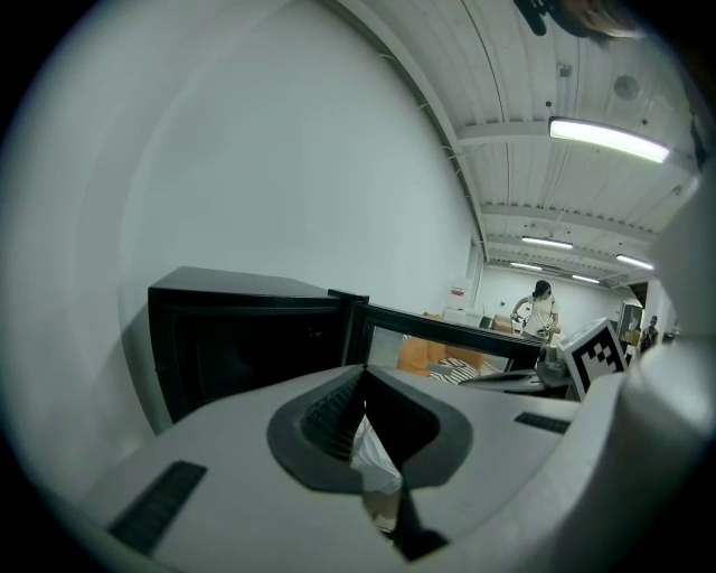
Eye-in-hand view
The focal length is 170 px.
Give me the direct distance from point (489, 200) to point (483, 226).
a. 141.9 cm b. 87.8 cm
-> b. 87.8 cm
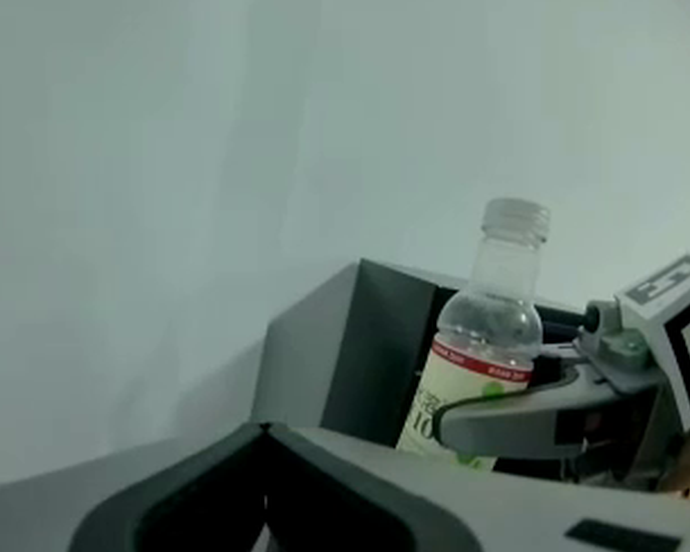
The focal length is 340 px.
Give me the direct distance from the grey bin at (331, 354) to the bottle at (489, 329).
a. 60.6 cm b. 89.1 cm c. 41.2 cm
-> a. 60.6 cm
